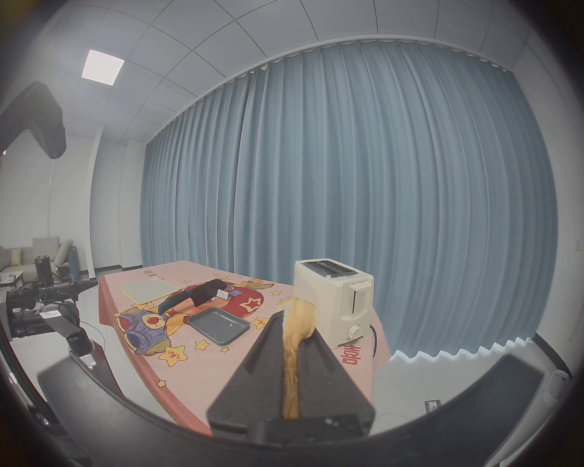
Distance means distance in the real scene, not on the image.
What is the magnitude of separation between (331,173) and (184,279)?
1097 mm

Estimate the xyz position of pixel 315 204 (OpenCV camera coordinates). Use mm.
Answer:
(171, -212, 1113)

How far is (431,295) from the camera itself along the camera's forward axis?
32.19 inches

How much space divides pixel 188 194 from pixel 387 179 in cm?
209.7

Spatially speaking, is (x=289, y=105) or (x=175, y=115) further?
(x=175, y=115)

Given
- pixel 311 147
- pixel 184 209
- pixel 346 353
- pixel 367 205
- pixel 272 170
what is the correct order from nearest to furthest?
pixel 346 353, pixel 367 205, pixel 311 147, pixel 272 170, pixel 184 209

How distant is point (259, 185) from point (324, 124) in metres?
0.70

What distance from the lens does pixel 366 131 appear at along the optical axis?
93.3cm

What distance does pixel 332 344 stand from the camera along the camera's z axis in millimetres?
293

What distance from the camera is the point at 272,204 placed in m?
1.25

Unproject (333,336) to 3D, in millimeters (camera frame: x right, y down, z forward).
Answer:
(88, 217, 293)

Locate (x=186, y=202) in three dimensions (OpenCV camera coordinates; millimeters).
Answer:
(-1342, -405, 1766)

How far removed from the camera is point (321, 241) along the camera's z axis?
1.10 meters

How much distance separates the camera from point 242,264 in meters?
1.39

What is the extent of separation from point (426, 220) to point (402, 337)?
870 mm

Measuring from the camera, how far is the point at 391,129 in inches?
33.83

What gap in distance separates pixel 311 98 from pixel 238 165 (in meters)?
0.87

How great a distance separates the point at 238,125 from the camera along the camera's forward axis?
135.5 centimetres

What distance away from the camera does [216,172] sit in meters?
1.51

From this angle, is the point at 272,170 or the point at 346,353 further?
the point at 272,170

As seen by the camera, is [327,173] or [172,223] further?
[172,223]

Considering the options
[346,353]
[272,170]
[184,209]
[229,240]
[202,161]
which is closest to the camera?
[346,353]

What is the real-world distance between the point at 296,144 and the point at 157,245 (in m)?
2.75
